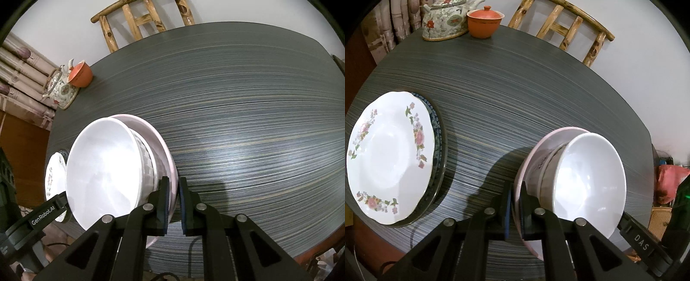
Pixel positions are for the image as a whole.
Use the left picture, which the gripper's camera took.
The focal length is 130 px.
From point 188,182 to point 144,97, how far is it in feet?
0.56

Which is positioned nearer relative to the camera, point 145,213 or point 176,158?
point 145,213

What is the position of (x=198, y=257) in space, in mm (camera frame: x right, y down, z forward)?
(37, 159, 140)

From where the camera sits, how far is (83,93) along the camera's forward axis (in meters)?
0.33

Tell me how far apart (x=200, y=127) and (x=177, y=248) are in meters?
0.18

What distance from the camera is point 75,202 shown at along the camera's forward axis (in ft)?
0.38

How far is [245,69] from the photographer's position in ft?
0.62

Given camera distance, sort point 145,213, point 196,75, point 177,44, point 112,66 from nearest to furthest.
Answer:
point 145,213 → point 196,75 → point 177,44 → point 112,66

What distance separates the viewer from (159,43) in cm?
28.1

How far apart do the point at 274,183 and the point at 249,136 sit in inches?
2.99

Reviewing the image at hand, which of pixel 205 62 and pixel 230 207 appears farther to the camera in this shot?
pixel 205 62

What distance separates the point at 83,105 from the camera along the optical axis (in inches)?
12.13

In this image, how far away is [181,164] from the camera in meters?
0.18

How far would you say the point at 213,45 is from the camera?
0.742 ft

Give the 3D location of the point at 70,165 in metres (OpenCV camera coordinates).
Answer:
(-0.123, 0.023, 0.125)

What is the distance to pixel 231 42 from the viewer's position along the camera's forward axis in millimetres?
215

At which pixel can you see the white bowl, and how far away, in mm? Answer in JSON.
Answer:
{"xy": [103, 173], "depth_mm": 155}

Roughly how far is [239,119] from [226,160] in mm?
64
